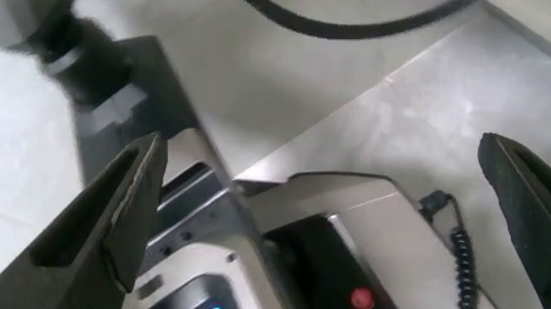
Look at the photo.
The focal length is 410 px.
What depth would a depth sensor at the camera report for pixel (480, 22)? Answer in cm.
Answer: 85.0 cm
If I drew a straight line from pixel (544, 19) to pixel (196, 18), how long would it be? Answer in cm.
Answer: 55.9 cm
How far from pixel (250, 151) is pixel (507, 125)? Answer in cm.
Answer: 52.3 cm
